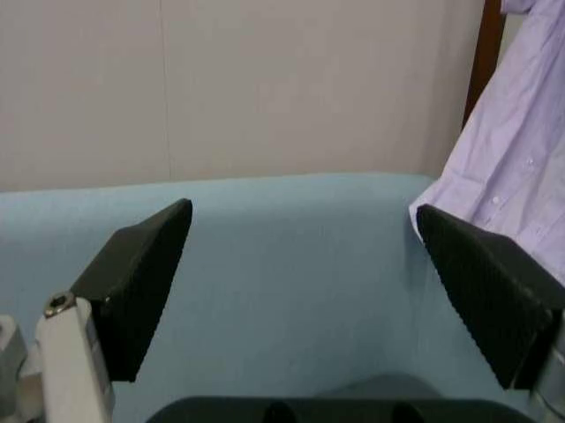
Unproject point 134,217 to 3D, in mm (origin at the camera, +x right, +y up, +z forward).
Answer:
(-252, -5, 493)

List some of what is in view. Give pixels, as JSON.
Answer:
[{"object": "shirt", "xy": [520, 168]}]

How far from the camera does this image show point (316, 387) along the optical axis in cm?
70.1

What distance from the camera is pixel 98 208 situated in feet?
1.587

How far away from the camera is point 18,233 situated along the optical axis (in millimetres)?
448

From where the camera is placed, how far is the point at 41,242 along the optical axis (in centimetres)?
45.9

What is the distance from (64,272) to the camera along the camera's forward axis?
1.544 feet

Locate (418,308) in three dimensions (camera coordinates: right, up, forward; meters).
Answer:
(0.366, -0.189, 0.750)

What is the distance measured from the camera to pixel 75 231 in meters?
0.472

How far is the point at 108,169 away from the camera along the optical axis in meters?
0.568

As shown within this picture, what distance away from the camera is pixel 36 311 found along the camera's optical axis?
467mm
